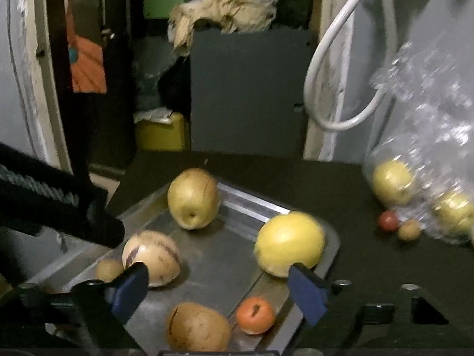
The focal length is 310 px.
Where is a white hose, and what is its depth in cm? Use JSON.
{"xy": [311, 80], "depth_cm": 49.9}
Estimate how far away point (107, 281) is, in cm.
23.8
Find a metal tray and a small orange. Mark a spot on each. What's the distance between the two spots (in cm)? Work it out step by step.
Metal tray: at (248, 203), depth: about 34.7 cm
Small orange: at (255, 315), depth: about 21.2 cm
Difference in the image plane: about 7.9 cm
Depth difference = 34.7 - 21.2 = 13.5 cm
Total distance = sqrt(difference in the image plane^2 + depth difference^2) = sqrt(7.9^2 + 13.5^2) = 15.6 cm
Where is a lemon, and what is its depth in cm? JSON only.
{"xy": [289, 243], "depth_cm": 24.3}
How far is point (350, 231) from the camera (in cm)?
32.3
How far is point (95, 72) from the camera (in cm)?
140.5
